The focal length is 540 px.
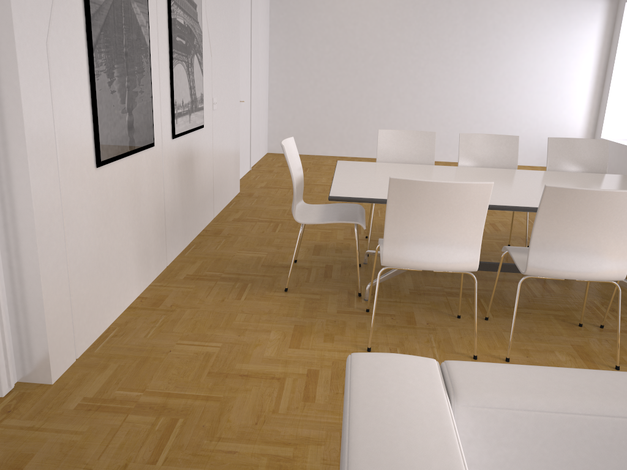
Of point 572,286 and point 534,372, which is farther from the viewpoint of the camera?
point 572,286

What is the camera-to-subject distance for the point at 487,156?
4410 millimetres

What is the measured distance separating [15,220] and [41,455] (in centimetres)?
92

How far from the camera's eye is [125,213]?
309cm

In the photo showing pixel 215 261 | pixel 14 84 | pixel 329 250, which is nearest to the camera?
pixel 14 84

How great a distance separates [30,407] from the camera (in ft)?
7.37

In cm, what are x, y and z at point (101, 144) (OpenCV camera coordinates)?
(-106, -40, 271)

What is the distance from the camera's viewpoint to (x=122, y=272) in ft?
10.1

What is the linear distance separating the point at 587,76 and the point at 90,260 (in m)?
8.08

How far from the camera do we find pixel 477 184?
2457 mm

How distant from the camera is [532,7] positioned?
26.6ft

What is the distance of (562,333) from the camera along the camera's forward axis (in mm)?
3074

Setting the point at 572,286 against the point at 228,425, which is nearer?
the point at 228,425

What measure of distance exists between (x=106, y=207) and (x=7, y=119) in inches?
32.1

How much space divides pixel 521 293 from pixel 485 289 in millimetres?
233

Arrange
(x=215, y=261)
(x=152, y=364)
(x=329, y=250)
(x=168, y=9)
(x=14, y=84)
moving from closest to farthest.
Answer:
(x=14, y=84), (x=152, y=364), (x=168, y=9), (x=215, y=261), (x=329, y=250)

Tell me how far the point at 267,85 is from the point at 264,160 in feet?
4.21

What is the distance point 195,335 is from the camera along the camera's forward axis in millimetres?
2898

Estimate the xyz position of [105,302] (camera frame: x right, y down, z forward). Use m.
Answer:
(-1.11, 0.42, 2.90)

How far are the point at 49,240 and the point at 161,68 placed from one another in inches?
63.5

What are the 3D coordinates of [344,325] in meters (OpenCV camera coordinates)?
(0.18, 0.58, 3.07)

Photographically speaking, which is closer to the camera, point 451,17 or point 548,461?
point 548,461

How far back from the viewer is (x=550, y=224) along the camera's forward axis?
8.37 ft
